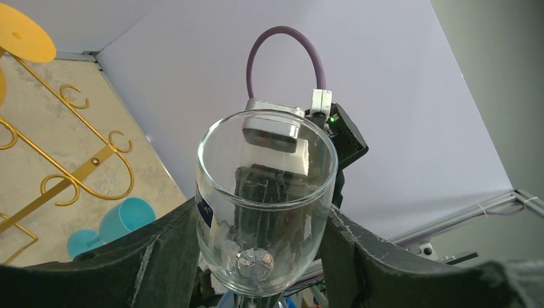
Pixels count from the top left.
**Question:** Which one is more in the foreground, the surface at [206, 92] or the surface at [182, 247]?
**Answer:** The surface at [182, 247]

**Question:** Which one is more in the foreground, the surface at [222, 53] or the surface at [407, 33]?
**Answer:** The surface at [407, 33]

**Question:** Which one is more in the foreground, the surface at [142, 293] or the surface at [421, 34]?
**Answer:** The surface at [142, 293]

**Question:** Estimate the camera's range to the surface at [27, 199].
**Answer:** 53.7 centimeters

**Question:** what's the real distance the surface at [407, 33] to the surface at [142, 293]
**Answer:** 85.5 centimeters

